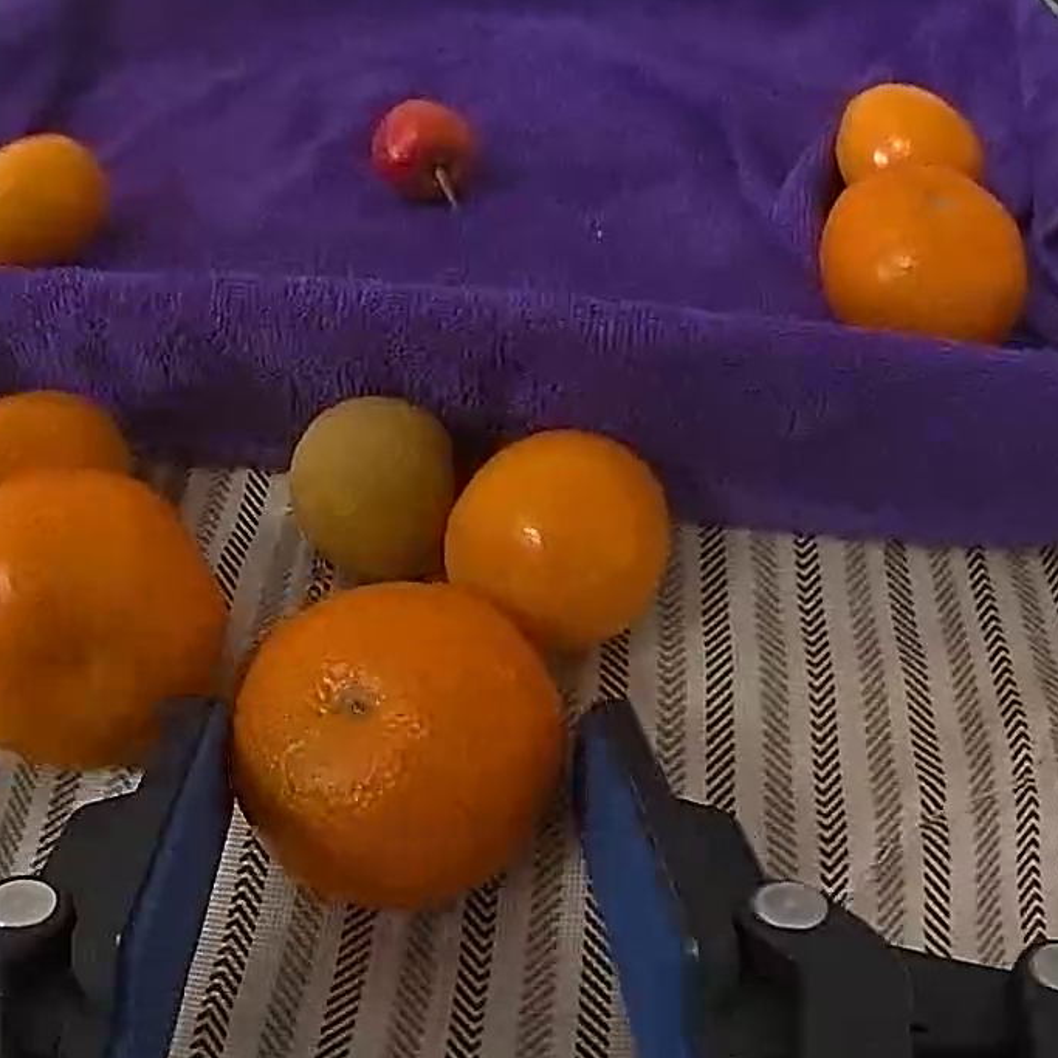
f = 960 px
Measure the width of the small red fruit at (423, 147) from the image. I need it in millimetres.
23
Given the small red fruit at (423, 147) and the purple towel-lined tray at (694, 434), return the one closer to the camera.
purple towel-lined tray
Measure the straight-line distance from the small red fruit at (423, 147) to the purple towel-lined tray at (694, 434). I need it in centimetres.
10.0
